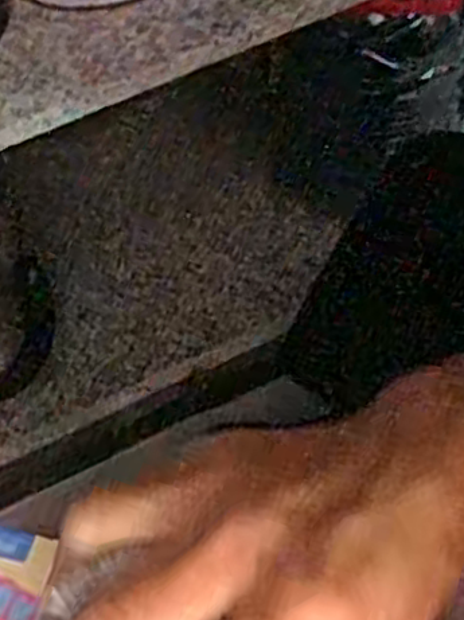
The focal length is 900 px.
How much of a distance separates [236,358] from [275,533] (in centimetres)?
54.8

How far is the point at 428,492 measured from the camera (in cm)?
25.8

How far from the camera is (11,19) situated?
442 millimetres

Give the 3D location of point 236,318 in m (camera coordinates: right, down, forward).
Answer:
(0.004, 0.006, 0.775)

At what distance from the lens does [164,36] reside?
43.4 cm

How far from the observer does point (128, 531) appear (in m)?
0.253

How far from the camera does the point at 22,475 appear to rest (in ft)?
2.488

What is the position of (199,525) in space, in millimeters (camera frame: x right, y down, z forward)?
(-9, 58, 253)

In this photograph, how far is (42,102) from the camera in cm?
41.9

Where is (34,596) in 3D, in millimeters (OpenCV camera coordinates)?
(-60, 86, 288)

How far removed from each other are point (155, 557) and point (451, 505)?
83 millimetres

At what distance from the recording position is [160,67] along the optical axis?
1.399 feet

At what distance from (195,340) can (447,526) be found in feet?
1.727

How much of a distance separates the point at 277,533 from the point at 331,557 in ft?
0.049

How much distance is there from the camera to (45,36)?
437mm

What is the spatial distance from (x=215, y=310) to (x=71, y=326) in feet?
0.399

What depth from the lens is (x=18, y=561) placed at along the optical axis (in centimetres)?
29.2

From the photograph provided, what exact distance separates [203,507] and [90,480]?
54.3 cm
